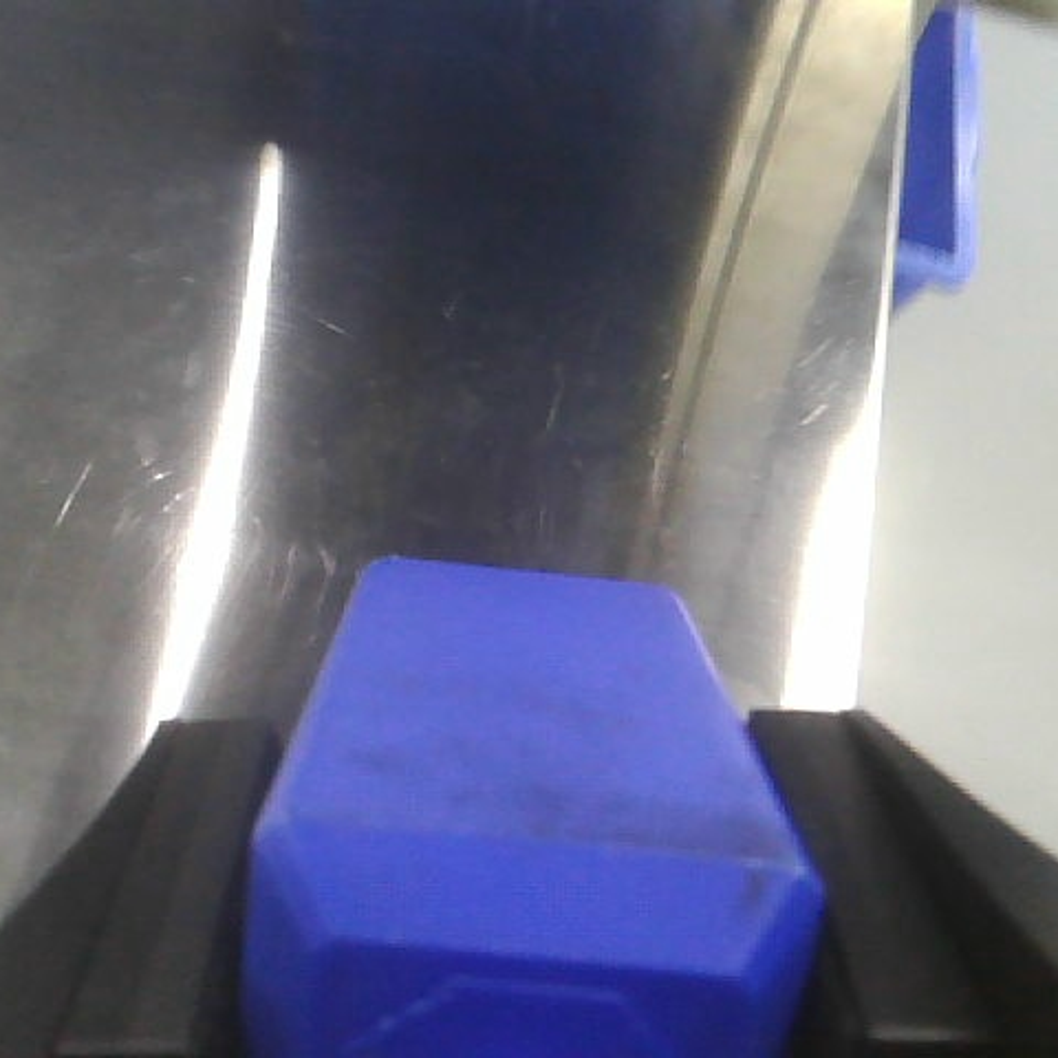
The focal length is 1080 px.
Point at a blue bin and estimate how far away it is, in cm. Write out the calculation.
Pixel: (527, 854)
Edges: (265, 808), (779, 808)
Apparent span = 779 - 265 = 514 px
True span ≈ 3.9 cm
Distance = focal length × true span / apparent span = 1080 × 3.9 / 514 = 8.2 cm
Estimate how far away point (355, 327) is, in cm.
33.9
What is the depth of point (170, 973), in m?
0.07
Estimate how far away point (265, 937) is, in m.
0.07
